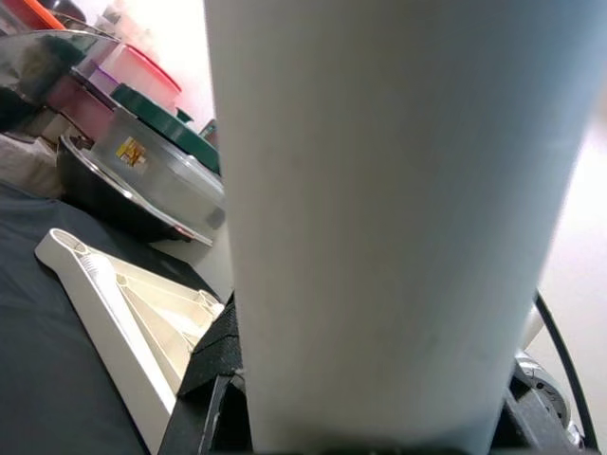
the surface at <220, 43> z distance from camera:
48 mm.
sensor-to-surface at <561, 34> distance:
42 mm.
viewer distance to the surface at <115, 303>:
464 mm.
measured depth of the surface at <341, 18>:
43 mm.
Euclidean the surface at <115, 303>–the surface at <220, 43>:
485 mm.
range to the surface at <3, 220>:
510 mm.
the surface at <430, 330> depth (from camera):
52 mm.
